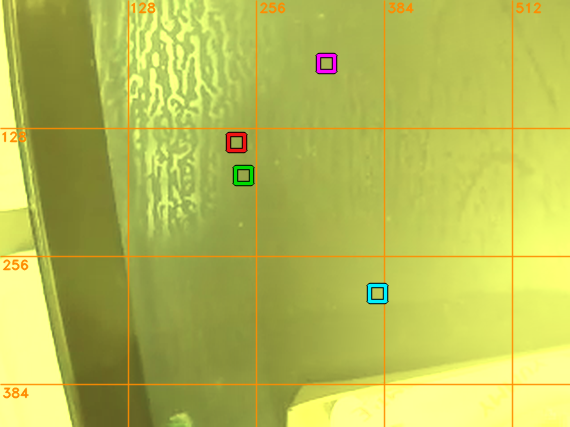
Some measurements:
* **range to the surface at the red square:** 18 cm
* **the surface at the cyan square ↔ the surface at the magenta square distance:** 7 cm
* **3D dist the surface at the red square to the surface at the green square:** 1 cm
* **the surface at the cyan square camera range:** 19 cm
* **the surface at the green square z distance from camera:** 18 cm
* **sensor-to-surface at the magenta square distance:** 18 cm
